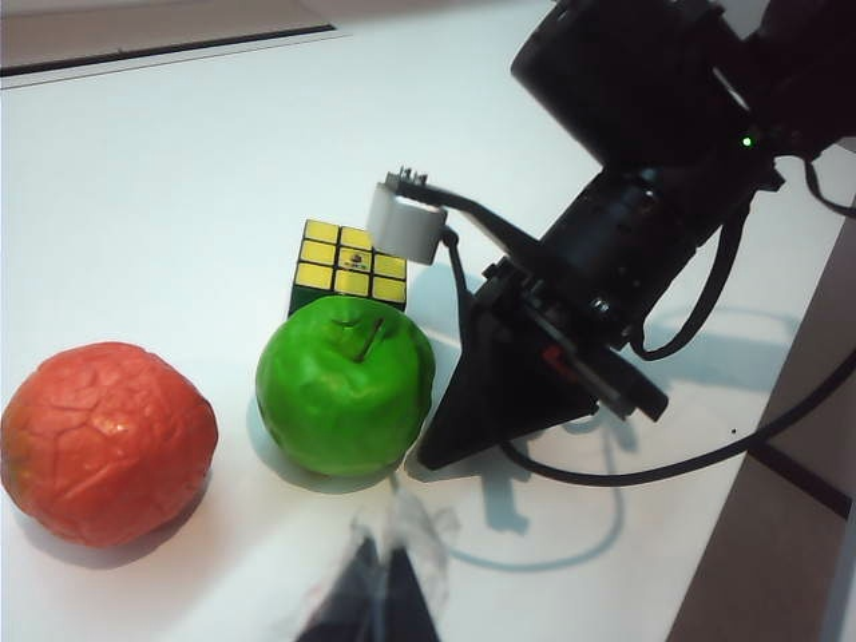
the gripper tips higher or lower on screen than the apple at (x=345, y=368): lower
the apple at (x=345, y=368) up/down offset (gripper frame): down by 5.9 cm
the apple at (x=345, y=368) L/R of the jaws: left
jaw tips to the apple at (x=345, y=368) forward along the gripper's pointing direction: 14.5 cm
